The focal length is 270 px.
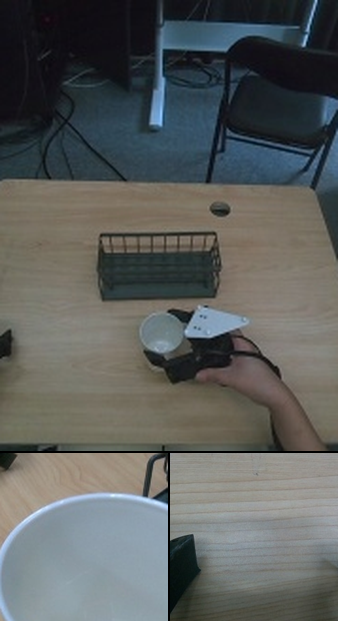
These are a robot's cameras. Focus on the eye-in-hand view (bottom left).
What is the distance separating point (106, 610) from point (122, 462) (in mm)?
264

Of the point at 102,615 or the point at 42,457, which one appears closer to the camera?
the point at 102,615

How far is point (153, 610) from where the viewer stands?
131 mm

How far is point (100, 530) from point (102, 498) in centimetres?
1.5

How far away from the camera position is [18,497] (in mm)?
300

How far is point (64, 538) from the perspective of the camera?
10.2 centimetres

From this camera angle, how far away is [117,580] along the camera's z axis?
135mm

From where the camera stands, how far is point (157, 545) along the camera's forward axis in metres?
0.12

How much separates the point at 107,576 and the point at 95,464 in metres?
0.25

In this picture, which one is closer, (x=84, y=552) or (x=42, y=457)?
(x=84, y=552)

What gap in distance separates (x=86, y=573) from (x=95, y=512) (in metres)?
0.03

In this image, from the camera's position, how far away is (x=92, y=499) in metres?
0.12

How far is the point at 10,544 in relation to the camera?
0.08 m

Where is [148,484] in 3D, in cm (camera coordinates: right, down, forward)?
(5.8, -4.7, 24.5)

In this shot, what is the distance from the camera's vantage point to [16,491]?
12.18 inches

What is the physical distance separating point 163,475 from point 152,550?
0.732 feet

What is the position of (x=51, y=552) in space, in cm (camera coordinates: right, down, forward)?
(-1.2, 0.6, 10.0)

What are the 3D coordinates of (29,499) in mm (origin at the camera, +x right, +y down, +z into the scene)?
(-60, -41, 296)

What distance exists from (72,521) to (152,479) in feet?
0.76

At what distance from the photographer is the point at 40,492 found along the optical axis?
307 millimetres
